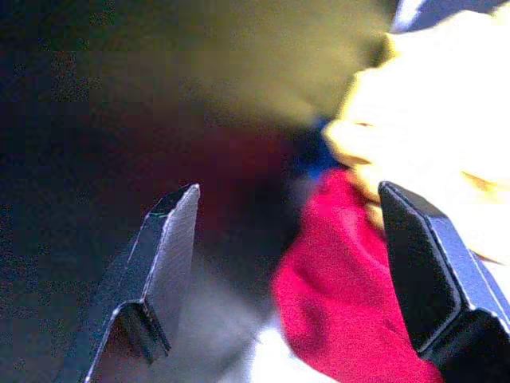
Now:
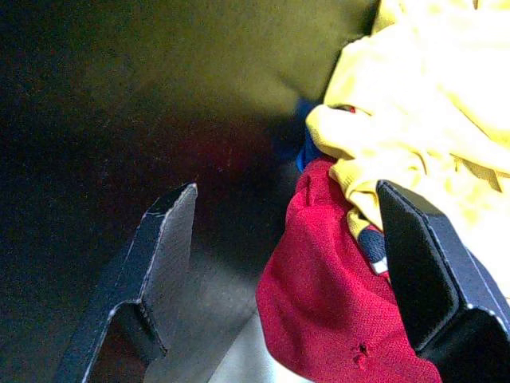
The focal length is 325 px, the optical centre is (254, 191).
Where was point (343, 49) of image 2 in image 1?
[353, 74]
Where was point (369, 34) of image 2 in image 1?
[376, 66]
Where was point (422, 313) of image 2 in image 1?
on the gripper
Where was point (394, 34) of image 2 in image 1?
[401, 65]
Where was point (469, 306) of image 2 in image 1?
on the gripper
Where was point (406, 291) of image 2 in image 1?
on the gripper
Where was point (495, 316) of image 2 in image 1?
on the gripper
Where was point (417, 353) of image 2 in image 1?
on the gripper
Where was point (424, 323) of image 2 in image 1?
on the gripper
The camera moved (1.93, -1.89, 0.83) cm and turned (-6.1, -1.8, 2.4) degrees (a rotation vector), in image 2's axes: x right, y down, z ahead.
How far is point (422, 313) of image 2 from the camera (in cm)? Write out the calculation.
Match in image 1: it moves with the camera, so can't triangulate
Depth ≈ 7.8 cm
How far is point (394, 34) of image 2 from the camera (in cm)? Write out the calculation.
Match in image 1: (401, 65)
Lens distortion: small
With the camera's turn undone = (401, 65) rotated by (6.1, 1.8, -2.4) degrees = (415, 14)
Shift in x = 415 - 394 = 21 px
Pixels from centre = 415 - 254 = 161 px
Depth = (focal length × move right - pixels from centre × move ahead) / shift = (325 × 1.93 - 161 × 0.83) / 21 = (627.25 - 133.63) / 21 = 493.62 / 21 = 23.5 cm
